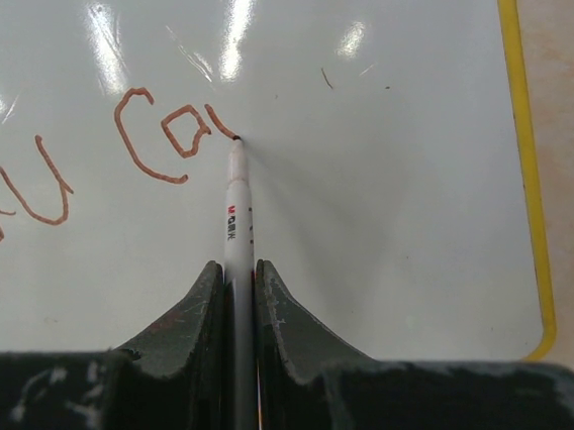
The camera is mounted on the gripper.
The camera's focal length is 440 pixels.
Give me the range from the camera to the spot at (546, 114).

33.2 cm

Under 30 cm from the camera, the spot at (73, 236)?

Yes

How far back from the lens is the spot at (268, 196)?

20.1 cm

